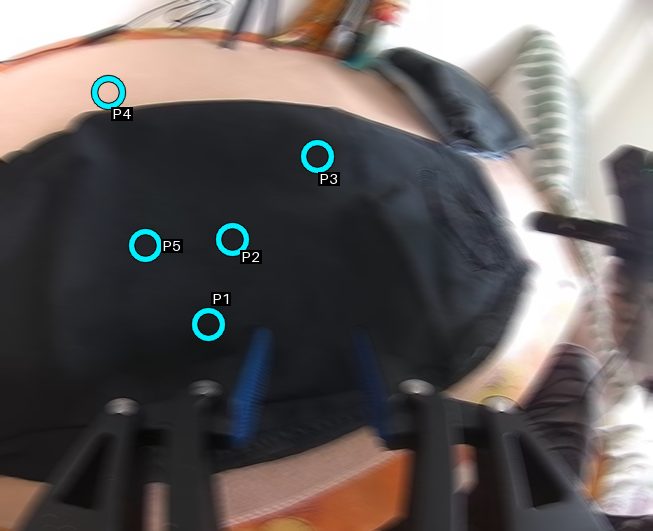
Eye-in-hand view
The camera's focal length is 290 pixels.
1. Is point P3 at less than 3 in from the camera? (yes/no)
no
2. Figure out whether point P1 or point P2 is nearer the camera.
point P1
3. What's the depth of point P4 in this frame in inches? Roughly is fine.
7 in
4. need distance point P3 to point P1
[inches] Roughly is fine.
5 in
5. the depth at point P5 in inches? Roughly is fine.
5 in
